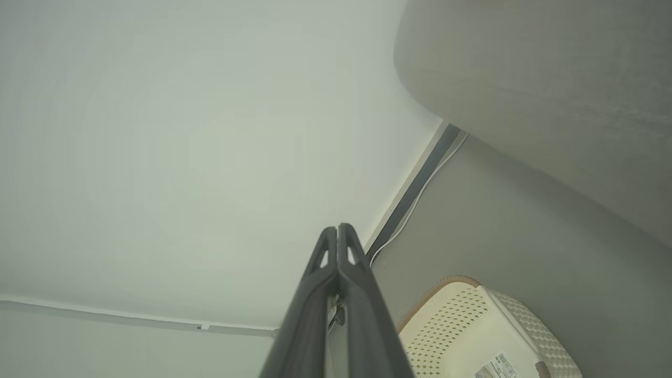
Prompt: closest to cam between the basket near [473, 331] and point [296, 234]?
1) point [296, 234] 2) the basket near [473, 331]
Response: 2) the basket near [473, 331]

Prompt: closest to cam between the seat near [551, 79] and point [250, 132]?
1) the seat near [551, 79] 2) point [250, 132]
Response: 1) the seat near [551, 79]

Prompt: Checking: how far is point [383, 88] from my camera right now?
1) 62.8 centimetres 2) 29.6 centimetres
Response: 1) 62.8 centimetres

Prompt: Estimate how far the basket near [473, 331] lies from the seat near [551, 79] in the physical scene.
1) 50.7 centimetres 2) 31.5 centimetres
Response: 1) 50.7 centimetres

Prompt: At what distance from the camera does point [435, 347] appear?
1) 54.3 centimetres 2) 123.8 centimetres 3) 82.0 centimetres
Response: 1) 54.3 centimetres

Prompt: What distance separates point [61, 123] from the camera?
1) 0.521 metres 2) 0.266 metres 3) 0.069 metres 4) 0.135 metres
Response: 1) 0.521 metres

